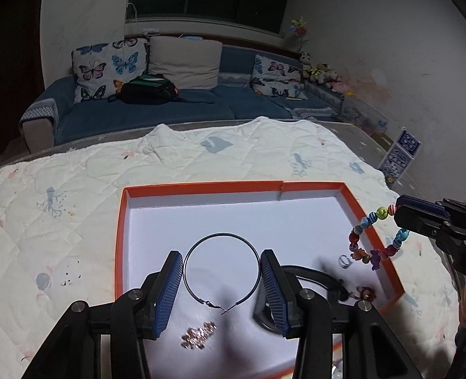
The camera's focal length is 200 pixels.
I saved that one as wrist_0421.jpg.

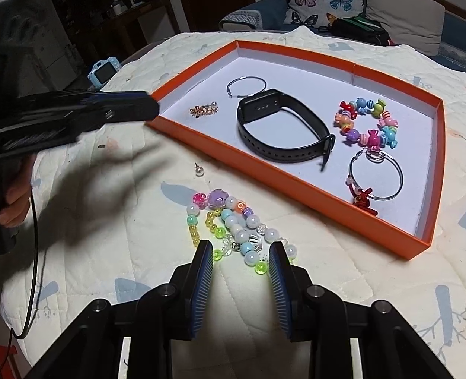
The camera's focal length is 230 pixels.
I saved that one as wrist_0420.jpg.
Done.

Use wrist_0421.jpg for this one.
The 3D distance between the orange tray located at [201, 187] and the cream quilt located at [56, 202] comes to 19.0 centimetres.
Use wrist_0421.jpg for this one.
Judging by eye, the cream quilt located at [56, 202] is 18.2 centimetres from the camera.
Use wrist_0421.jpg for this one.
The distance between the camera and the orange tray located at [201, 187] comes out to 21.5 centimetres.
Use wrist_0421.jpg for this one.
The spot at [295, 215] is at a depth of 24.9 centimetres.
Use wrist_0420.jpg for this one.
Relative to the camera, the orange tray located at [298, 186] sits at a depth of 14.4 centimetres.
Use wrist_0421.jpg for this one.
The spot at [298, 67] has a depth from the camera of 195.7 centimetres.
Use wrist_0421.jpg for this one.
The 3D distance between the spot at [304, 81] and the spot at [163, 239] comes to 238.0 centimetres.
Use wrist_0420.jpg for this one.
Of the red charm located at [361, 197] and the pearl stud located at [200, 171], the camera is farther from the pearl stud.
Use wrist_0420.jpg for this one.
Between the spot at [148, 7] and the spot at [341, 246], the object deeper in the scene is the spot at [148, 7].
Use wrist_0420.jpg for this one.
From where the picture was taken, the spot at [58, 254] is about 17.7 centimetres away.
